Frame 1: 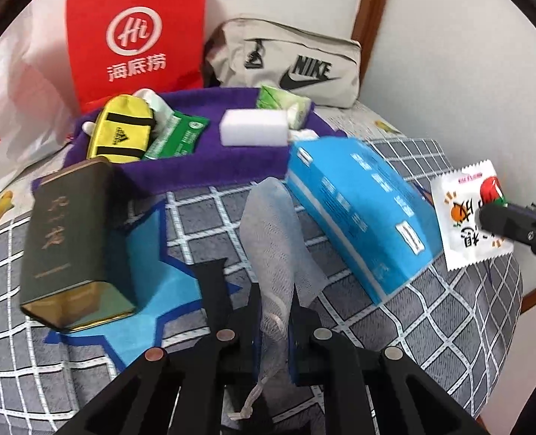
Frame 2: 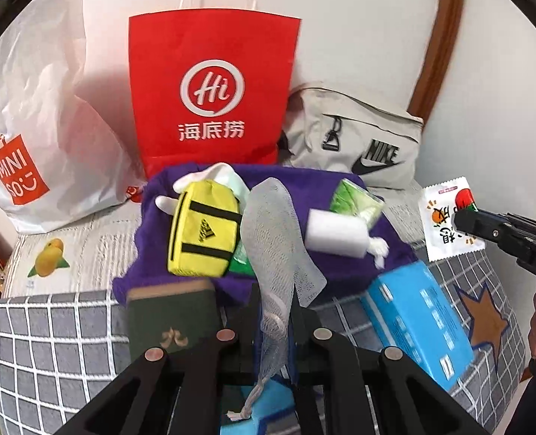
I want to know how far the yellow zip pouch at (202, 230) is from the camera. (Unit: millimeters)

246mm

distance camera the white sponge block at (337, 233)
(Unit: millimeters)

278mm

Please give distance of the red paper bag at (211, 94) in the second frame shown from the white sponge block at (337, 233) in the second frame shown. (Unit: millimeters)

248mm

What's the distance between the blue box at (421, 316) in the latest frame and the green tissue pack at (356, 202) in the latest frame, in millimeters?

191mm

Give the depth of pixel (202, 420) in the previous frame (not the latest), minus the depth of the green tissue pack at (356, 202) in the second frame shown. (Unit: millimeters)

-287mm

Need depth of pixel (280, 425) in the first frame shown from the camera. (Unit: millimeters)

101mm

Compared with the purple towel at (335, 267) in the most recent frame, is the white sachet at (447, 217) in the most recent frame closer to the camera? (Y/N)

Y

